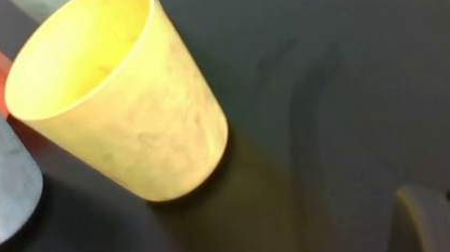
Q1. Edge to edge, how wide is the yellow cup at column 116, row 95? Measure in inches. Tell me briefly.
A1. Width-wise, the yellow cup at column 116, row 95 comes in at 2.7 inches.

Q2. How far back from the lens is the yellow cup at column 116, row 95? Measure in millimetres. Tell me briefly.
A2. The yellow cup at column 116, row 95 appears at a camera distance of 251 millimetres.

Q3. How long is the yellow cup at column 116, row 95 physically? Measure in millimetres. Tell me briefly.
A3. Measured end to end, the yellow cup at column 116, row 95 is approximately 104 millimetres.

